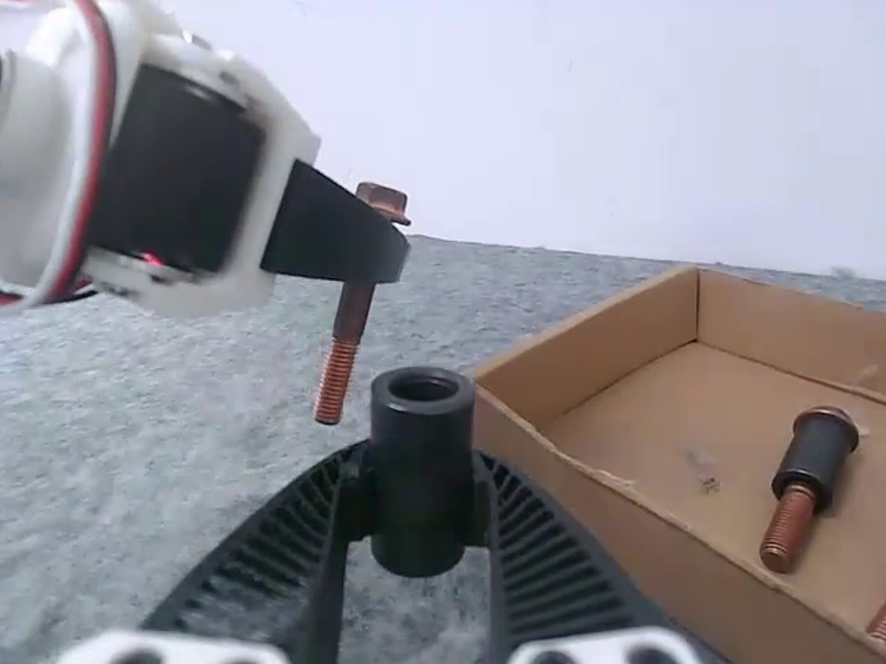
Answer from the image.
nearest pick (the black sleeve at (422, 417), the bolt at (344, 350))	the black sleeve
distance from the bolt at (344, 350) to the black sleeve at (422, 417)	0.09 m
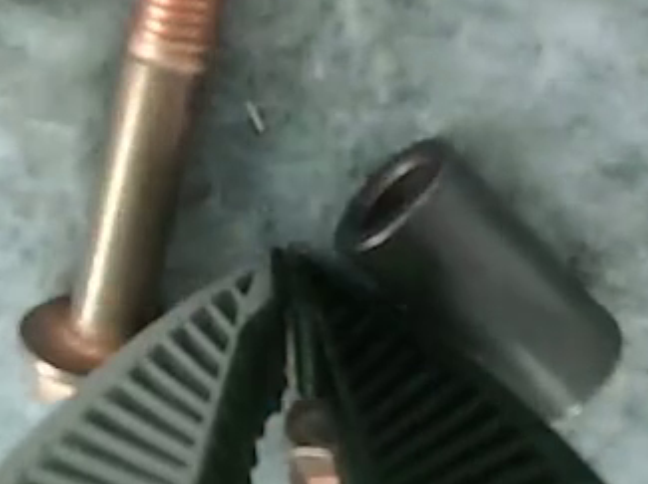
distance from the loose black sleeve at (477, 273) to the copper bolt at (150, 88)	0.04 m
